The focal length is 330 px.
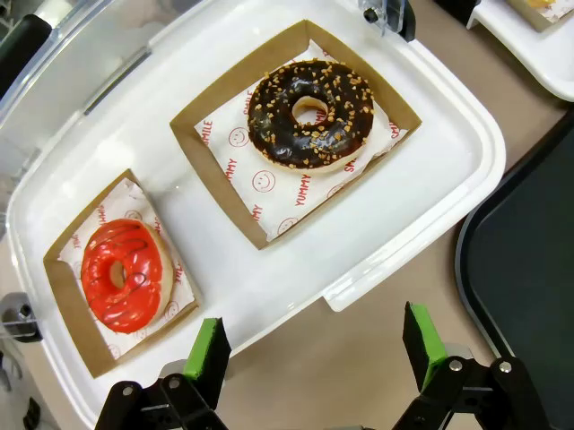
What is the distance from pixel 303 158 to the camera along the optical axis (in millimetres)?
212

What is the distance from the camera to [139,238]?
0.754 ft

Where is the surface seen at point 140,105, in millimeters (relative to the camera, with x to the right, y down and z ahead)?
(-147, -115, 289)

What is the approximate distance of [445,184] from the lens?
21.8 centimetres

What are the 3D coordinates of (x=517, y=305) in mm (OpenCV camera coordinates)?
(178, 67, 202)

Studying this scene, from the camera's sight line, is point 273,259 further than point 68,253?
No

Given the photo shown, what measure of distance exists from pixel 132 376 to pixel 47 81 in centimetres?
28.1

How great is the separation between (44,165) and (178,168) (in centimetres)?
18.7

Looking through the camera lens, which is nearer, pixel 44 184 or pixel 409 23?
pixel 409 23

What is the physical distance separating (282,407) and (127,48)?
35.1 cm

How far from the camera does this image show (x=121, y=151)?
0.285m

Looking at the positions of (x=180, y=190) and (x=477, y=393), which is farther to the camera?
(x=180, y=190)

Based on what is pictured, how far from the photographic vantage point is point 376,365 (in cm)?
21.9

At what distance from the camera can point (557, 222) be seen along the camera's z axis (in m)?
0.201

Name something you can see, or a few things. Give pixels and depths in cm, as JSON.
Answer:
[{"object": "red donut", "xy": [123, 273], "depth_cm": 24.3}, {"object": "chocolate donut", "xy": [309, 112], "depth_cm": 23.8}]

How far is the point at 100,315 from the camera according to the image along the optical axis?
225 millimetres

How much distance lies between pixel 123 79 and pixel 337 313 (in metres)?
0.299

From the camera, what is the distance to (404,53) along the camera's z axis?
8.72 inches
